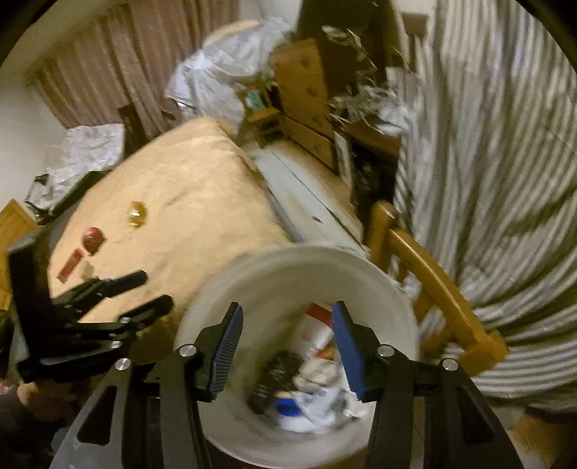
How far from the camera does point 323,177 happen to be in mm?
1349

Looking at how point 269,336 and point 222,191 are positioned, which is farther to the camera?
point 222,191

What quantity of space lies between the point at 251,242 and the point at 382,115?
0.794m

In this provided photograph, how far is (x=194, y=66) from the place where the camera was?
151.8cm

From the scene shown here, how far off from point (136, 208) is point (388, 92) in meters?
1.044

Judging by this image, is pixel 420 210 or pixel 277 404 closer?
pixel 277 404

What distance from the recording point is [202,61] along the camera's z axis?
4.869ft

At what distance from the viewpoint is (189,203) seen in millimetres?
469

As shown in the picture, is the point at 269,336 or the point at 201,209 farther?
the point at 201,209

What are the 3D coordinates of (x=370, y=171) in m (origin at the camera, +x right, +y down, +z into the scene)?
(0.325, -0.251, 0.840)

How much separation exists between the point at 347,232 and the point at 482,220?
0.654 m

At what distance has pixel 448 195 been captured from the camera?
17.18 inches

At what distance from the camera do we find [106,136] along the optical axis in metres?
1.684

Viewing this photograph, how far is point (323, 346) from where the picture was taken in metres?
0.328

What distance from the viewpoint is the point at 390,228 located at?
29.0cm

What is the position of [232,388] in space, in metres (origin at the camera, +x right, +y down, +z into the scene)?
(-0.083, 0.227, 0.275)

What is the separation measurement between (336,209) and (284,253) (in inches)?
35.55

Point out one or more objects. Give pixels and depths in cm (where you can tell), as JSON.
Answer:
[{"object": "blue cap", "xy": [288, 408], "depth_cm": 28.2}, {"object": "dark plaid cloth", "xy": [276, 371], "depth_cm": 30.4}, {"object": "wooden chair", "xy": [429, 278], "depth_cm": 23.5}, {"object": "red flat packet", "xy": [71, 265]}]
